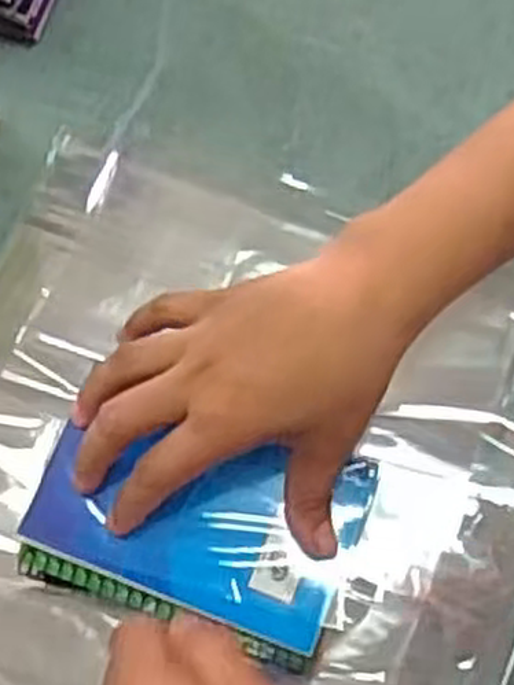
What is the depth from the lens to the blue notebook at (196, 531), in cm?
41.9
